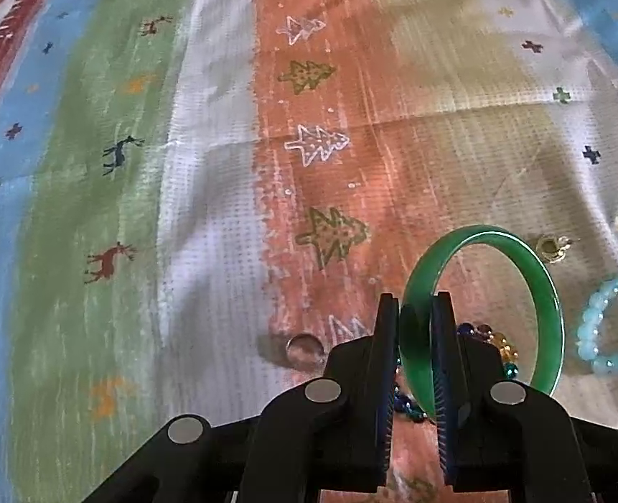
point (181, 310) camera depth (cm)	23.6
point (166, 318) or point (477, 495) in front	point (477, 495)
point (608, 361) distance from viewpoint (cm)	19.5
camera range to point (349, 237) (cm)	25.1
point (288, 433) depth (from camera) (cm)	7.2
